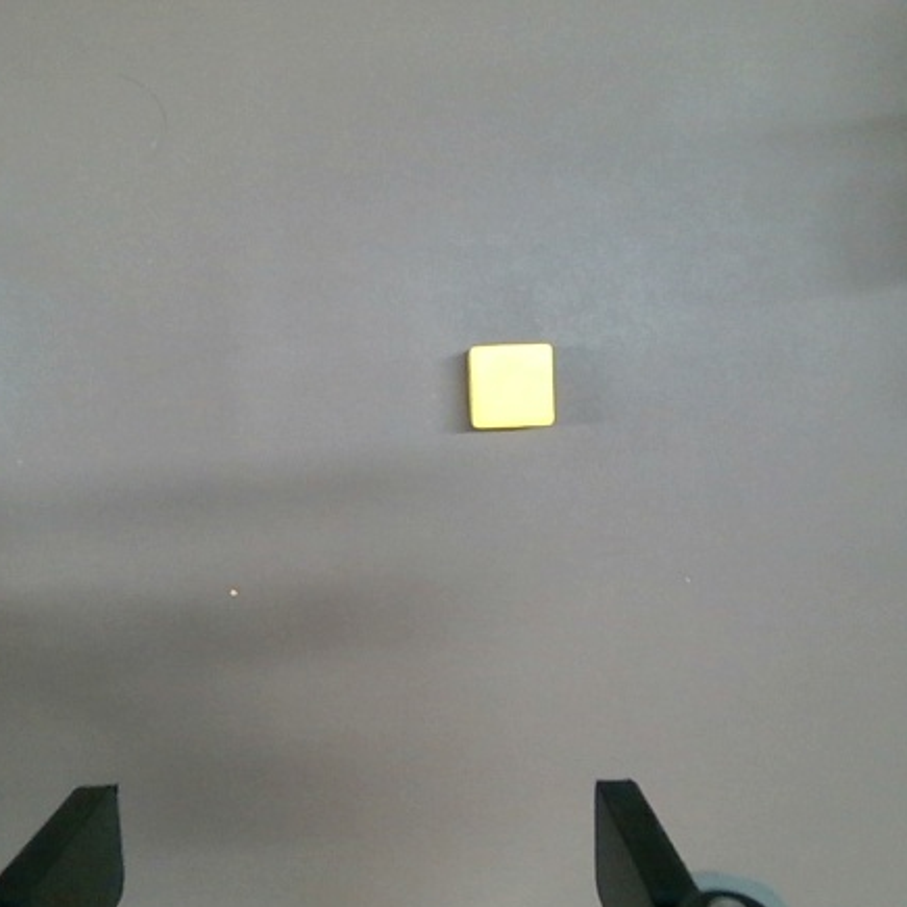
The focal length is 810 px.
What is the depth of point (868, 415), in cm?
52.4
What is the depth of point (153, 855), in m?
0.596
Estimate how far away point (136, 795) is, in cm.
58.9
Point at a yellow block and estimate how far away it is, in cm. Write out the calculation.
Location: (511, 376)
Edges: (470, 386), (553, 386)
Size in the image = 553 − 470 = 83 px
Actual size ≈ 5.0 cm
Depth = focal length × actual size ÷ size in the image = 810 × 5.0 ÷ 83 = 48.8 cm
